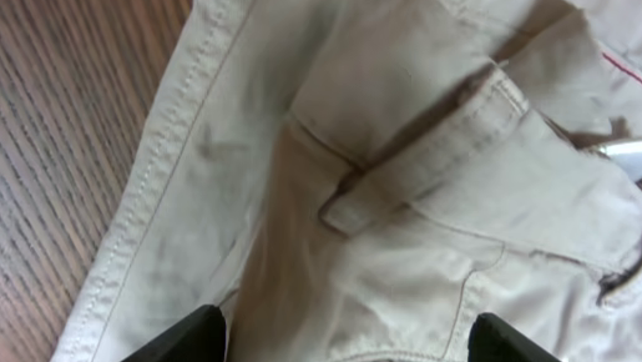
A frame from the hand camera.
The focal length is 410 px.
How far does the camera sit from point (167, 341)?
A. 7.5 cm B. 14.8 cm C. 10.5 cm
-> A.
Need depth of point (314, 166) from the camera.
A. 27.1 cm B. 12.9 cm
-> B.
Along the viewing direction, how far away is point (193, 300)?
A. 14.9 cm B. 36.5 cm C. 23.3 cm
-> A.
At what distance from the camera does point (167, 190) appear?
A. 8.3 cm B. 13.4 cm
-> B.
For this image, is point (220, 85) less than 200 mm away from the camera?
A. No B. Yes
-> B.
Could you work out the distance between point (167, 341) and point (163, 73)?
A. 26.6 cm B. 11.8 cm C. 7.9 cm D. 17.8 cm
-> C.
